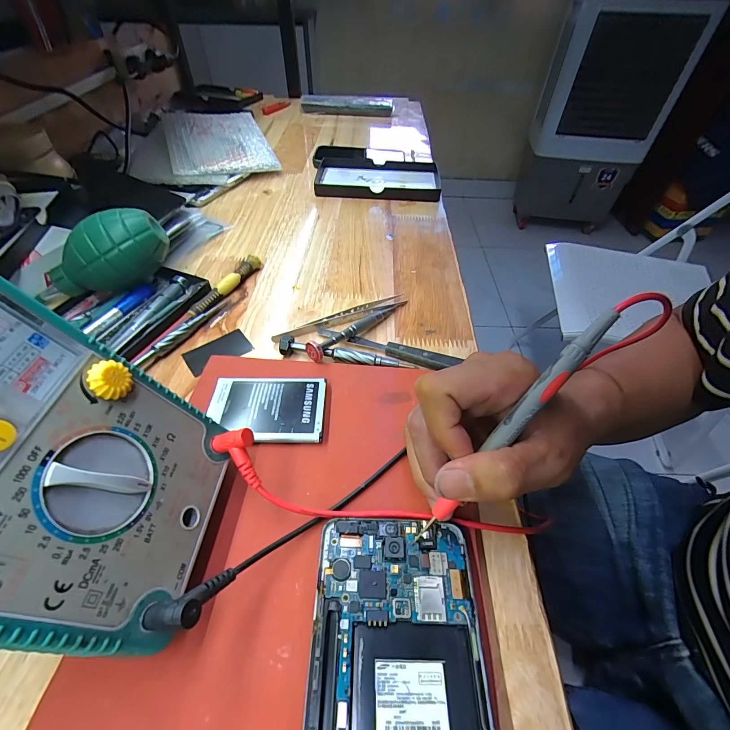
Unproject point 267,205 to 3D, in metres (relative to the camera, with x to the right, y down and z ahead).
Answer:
(-0.131, -0.215, 0.476)

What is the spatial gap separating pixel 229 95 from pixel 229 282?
76.0 cm

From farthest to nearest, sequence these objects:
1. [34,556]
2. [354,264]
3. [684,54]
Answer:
[684,54] > [354,264] > [34,556]

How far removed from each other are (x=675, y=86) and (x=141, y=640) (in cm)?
243.5

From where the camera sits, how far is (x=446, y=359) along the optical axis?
282 mm

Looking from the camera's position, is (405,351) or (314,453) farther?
(405,351)

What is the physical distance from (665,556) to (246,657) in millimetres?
360

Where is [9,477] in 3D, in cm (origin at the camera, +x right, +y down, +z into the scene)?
(-12.1, 3.8, 12.0)

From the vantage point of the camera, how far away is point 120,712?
0.147m

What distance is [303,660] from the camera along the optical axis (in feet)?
0.523

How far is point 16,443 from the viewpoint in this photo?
0.123 m

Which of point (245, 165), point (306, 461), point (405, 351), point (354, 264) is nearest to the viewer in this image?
point (306, 461)

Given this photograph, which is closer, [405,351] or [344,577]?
[344,577]

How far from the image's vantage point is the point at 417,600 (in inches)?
6.73

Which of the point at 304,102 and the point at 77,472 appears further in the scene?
the point at 304,102

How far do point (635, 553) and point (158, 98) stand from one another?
1086mm

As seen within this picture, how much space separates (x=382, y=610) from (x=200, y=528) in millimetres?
97

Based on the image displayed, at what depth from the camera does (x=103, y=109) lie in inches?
24.79

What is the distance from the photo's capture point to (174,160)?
20.11 inches

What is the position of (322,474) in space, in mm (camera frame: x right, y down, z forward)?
(-27, 69, 220)

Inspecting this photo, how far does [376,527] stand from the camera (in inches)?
7.63

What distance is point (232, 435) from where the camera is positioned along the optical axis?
0.627ft

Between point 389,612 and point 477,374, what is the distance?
0.121 metres
